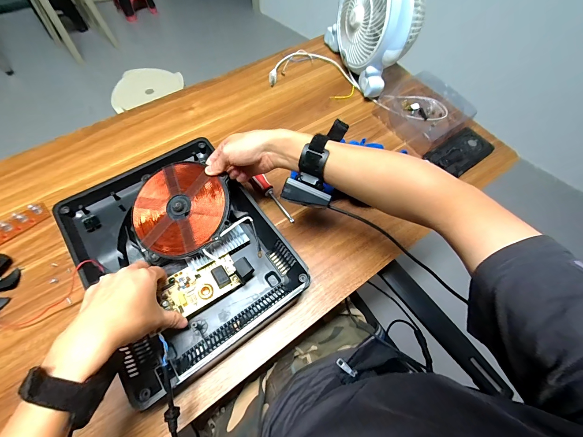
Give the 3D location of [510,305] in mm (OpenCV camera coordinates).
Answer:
(194, 77, 240)

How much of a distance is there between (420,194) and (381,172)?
5.2 centimetres

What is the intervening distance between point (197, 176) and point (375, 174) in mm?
274

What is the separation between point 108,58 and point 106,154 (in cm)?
212.1

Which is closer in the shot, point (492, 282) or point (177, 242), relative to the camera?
point (492, 282)

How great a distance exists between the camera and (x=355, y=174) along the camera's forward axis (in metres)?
0.347

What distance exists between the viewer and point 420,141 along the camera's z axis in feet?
1.972

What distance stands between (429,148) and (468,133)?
0.111 meters

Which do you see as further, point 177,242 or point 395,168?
point 177,242

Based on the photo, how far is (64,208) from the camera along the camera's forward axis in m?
0.435

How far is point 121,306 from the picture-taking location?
0.283 meters

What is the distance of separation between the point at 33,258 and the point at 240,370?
0.388 metres

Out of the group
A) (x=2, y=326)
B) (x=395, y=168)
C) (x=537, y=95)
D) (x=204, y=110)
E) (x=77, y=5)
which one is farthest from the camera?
(x=77, y=5)

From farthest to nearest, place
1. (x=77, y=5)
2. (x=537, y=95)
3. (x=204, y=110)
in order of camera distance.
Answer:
(x=77, y=5), (x=204, y=110), (x=537, y=95)

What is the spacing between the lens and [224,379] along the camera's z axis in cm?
38.5

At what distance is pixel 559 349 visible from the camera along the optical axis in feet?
0.685

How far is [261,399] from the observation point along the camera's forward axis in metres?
0.466

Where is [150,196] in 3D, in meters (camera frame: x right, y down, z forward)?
(-0.226, -0.035, 0.435)

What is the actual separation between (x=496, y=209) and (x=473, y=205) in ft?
0.073

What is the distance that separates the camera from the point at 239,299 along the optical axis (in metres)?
0.419

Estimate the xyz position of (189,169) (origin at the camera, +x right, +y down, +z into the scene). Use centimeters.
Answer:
(-16.6, -8.0, 44.1)

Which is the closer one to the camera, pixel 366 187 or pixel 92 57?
pixel 366 187

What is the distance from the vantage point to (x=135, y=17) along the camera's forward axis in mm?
2124
